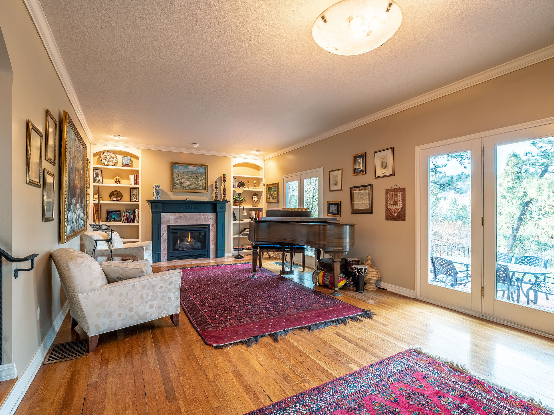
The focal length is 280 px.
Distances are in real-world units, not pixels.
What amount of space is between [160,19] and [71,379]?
2659 millimetres

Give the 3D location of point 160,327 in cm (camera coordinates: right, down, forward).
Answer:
(-117, 120, 273)

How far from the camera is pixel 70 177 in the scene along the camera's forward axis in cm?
301

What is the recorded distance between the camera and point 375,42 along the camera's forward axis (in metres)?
2.02

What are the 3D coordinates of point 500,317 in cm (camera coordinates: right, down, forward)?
(227, 112, 291)

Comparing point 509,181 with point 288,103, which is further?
point 288,103

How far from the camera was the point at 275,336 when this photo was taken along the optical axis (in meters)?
2.52

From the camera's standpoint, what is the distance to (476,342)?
2470mm

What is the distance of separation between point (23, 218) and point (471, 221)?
4.05 meters

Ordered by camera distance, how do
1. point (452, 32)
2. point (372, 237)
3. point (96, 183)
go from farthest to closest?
point (96, 183), point (372, 237), point (452, 32)

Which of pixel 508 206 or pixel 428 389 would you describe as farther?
pixel 508 206

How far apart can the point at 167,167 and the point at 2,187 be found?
5027 millimetres

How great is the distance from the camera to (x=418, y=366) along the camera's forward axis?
2070 mm

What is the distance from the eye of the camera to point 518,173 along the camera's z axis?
2.81 m

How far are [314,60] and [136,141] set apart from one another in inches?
179

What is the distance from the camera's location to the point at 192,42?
7.75ft

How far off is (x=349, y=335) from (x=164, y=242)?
476 cm

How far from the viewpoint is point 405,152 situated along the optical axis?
3.83 m

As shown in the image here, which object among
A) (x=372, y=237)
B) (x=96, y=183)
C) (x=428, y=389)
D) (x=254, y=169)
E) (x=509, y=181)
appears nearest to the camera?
(x=428, y=389)

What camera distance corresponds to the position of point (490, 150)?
9.86 feet

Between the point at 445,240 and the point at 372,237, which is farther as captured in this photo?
the point at 372,237

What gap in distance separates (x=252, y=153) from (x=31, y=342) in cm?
582

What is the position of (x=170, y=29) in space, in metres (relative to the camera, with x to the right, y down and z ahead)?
(-0.86, -1.43, 2.19)
